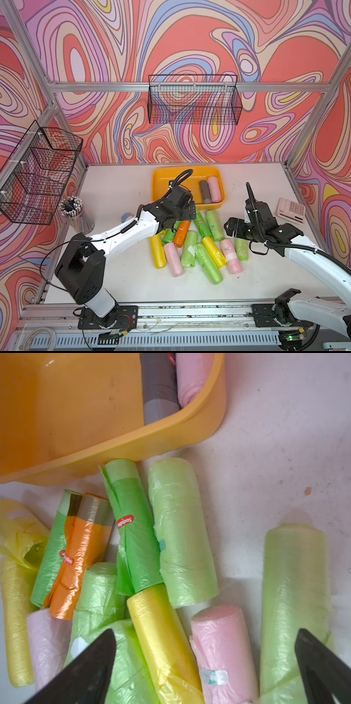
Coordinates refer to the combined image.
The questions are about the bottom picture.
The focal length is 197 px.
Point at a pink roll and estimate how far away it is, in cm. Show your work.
Location: (222, 650)
Edges: (197, 662), (251, 650)
Apparent size = √((251 - 197)² + (662 - 650)²) = 55 px
Real size ≈ 4.8 cm
Distance from the camera = focal length × real size / apparent size = 197 × 4.8 / 55 = 17.2 cm
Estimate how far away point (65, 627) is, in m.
0.259
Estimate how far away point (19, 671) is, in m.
0.259
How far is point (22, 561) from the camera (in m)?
0.277
